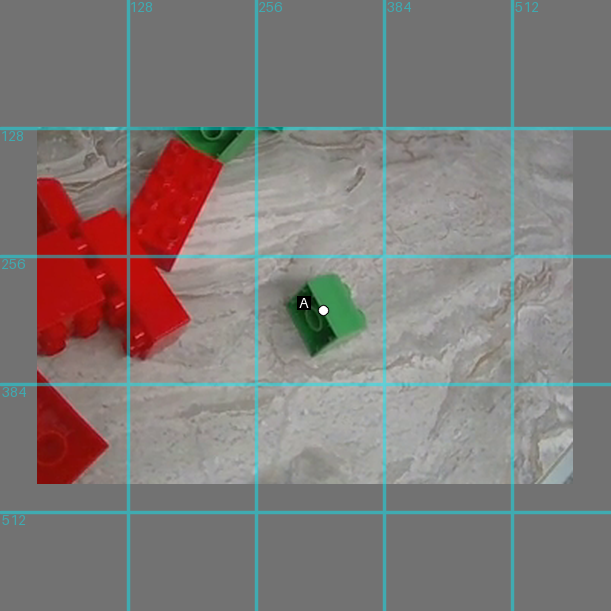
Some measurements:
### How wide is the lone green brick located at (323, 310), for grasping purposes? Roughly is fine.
Best guess: 3 centimeters.

